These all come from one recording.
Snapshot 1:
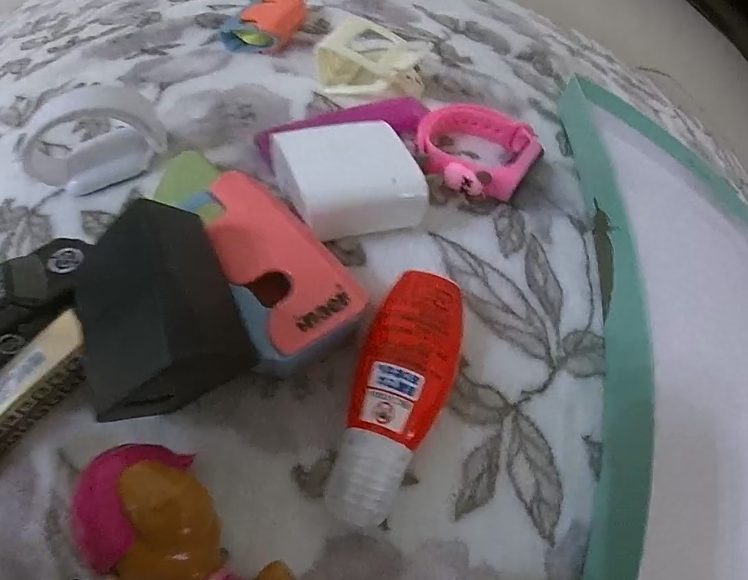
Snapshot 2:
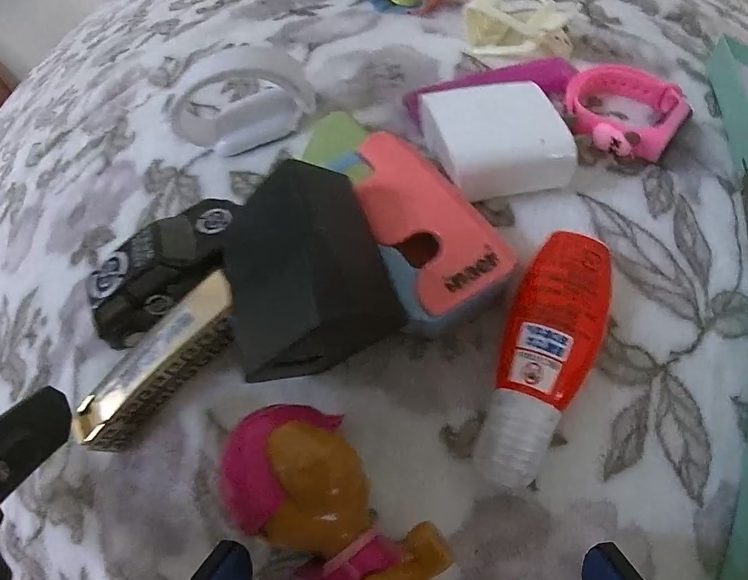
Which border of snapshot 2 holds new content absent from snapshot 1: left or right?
left
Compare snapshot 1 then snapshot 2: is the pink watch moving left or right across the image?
right
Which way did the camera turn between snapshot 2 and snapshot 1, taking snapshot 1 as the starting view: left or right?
left
